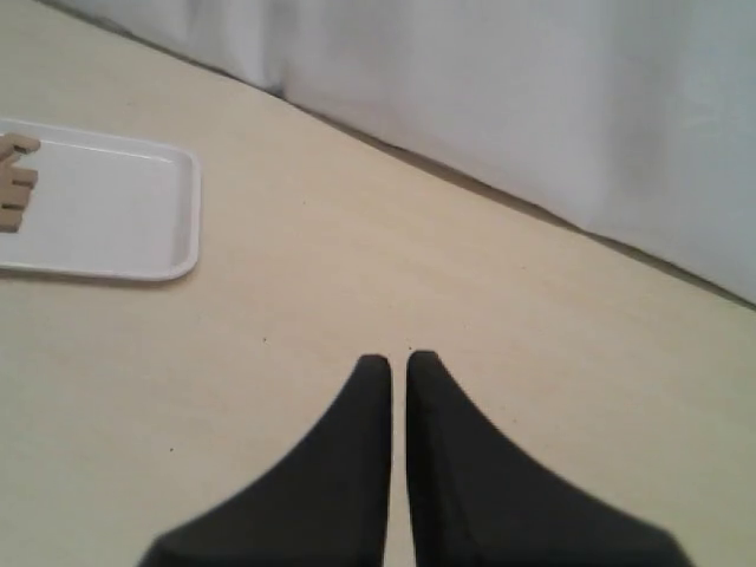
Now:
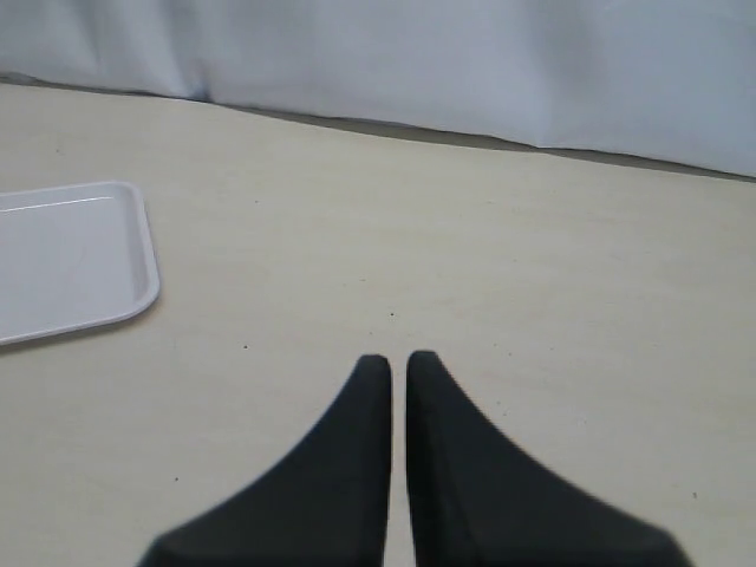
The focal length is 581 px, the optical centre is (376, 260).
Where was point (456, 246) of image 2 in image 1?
[485, 301]
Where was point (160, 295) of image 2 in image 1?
[196, 267]
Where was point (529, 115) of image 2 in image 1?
[582, 197]
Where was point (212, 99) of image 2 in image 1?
[285, 97]
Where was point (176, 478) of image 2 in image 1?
[172, 448]
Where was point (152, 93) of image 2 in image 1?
[231, 76]
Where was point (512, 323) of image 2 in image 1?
[523, 391]
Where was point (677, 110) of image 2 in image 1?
[725, 233]
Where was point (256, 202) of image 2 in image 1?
[305, 205]
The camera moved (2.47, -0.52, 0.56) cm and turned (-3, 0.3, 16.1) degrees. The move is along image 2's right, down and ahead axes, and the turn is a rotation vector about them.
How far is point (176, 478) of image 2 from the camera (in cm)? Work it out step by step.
Same point in image 1: (172, 448)
Lens distortion: small
With the camera's turn undone = (172, 448) rotated by (3, -0.3, -16.1) degrees = (227, 464)
Disparity in x = 227 - 176 = 51 px
Pixels from centre = 227 - 376 = -149 px
Depth = (focal length * move right - pixels from centre * move ahead) / disparity = (581 * 2.47 - (-149) * 0.56) / 51 = (1435.07 - (-83.44)) / 51 = 1518.51 / 51 = 29.8 cm
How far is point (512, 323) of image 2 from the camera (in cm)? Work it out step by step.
Same point in image 1: (523, 391)
Lens distortion: small
With the camera's turn undone = (523, 391) rotated by (3, -0.3, -16.1) degrees = (545, 315)
Disparity in x = 545 - 512 = 33 px
Pixels from centre = 545 - 376 = 169 px
Depth = (focal length * move right - pixels from centre * move ahead) / disparity = (581 * 2.47 - 169 * 0.56) / 33 = (1435.07 - 94.64) / 33 = 1340.43 / 33 = 40.6 cm
